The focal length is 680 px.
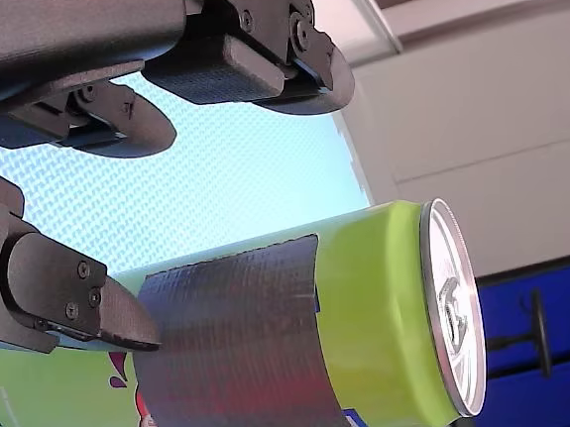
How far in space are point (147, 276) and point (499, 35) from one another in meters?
2.301

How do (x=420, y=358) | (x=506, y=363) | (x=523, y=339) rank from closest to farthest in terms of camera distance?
(x=420, y=358) → (x=523, y=339) → (x=506, y=363)

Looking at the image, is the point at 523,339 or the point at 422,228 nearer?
the point at 422,228

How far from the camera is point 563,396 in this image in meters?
2.642

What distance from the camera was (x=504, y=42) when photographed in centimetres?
221.4

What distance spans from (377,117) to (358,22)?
0.370 m

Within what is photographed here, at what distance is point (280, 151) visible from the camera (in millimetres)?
452

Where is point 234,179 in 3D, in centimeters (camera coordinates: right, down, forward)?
(-2.9, -1.9, 38.2)

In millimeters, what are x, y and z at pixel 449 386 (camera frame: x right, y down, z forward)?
(35, 36, 131)

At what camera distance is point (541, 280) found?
2.463 metres

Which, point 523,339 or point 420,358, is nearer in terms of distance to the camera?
point 420,358

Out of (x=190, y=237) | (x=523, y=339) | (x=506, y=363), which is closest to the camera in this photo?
(x=190, y=237)

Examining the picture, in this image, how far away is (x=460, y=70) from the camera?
230.4cm

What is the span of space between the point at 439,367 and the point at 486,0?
246.2 cm

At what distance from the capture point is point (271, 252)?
15.3 centimetres

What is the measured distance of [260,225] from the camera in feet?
1.302

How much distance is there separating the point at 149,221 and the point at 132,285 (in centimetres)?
12.9

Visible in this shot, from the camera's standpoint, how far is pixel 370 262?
13.8 cm

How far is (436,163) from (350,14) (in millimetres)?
647

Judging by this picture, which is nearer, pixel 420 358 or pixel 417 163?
pixel 420 358

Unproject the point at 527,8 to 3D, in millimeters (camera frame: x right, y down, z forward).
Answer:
(892, -751, 2143)

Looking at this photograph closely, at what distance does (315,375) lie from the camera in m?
0.138

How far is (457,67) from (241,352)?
2.322 metres
